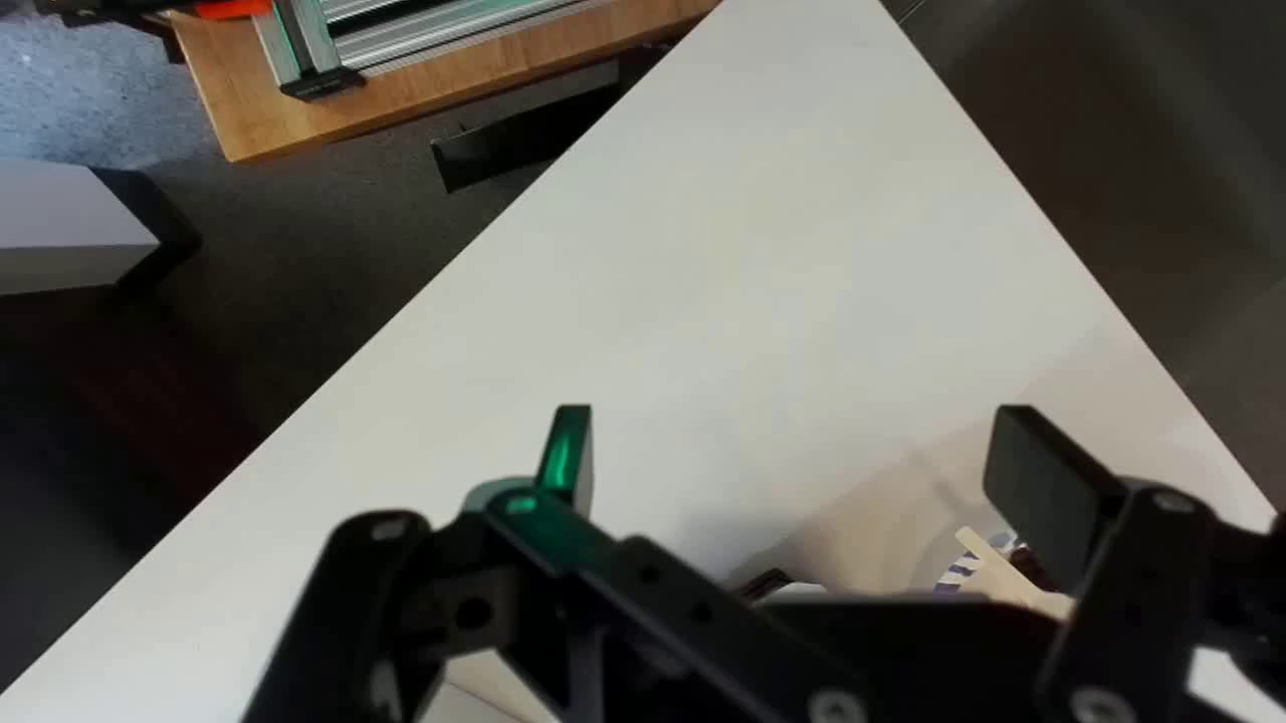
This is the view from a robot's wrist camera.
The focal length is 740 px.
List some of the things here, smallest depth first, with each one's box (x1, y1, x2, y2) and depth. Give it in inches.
wooden desk: [173, 0, 718, 163]; 27.8 in
black and white object: [0, 159, 200, 294]; 40.6 in

